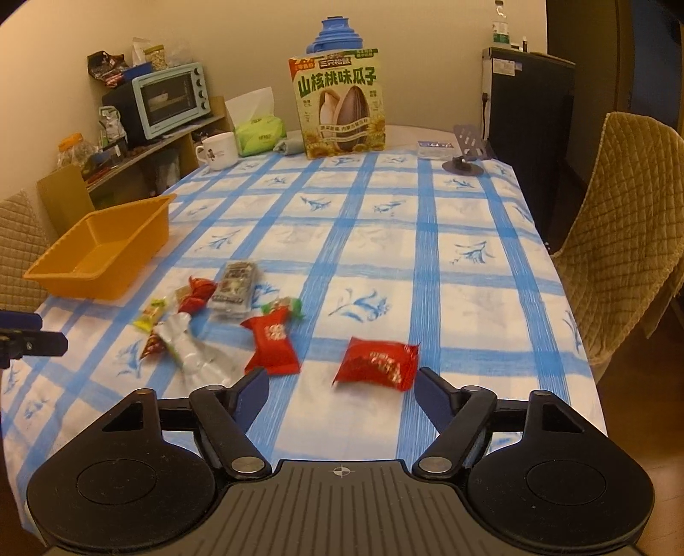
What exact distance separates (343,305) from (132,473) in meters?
0.28

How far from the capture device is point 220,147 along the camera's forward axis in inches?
27.04

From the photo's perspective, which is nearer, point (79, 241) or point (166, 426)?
point (166, 426)

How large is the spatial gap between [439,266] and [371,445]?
0.22 metres

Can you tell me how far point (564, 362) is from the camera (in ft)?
0.79

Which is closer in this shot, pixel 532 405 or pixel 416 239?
pixel 532 405

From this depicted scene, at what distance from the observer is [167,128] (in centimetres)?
112.1

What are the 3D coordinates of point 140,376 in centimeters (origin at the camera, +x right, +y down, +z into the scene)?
(-20.4, 8.2, 27.2)

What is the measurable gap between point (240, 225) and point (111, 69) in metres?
1.36

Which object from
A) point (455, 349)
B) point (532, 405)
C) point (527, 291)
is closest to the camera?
point (532, 405)

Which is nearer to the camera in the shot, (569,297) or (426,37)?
(569,297)

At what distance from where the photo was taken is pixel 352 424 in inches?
8.96

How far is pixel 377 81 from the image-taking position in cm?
58.5

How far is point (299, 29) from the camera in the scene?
1.01m

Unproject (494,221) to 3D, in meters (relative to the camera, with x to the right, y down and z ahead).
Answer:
(0.226, -0.110, 0.426)

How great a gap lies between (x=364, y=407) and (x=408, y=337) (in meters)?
0.08

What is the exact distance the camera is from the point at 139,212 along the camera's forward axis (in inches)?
18.55

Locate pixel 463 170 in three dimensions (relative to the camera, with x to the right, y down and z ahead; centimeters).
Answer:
(24.9, -25.7, 58.4)

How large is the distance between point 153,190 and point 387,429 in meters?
1.63

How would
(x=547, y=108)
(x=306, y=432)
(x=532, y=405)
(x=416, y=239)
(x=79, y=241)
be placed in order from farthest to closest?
(x=547, y=108) → (x=79, y=241) → (x=416, y=239) → (x=306, y=432) → (x=532, y=405)

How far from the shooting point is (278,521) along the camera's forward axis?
42mm

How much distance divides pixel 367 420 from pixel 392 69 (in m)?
1.34

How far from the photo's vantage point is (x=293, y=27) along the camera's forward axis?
100.7 centimetres
